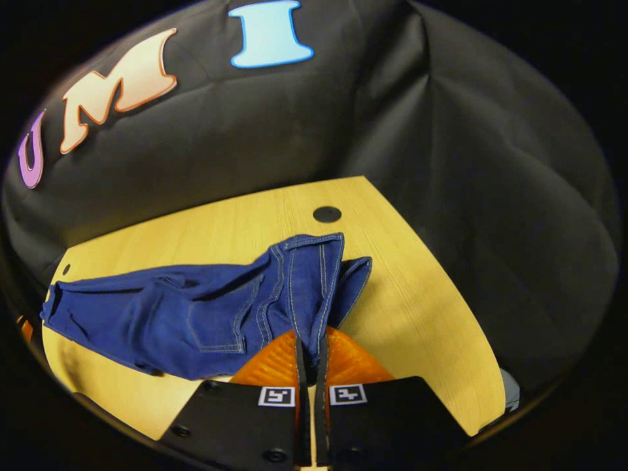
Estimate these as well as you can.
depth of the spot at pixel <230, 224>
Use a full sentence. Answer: Measured from the camera, the spot at pixel <230, 224> is 0.413 m away.
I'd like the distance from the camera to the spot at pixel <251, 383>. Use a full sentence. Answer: From the lens, the spot at pixel <251, 383> is about 0.068 m away.
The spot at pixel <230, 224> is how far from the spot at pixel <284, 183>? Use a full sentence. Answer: The spot at pixel <230, 224> lies at a distance from the spot at pixel <284, 183> of about 0.187 m.
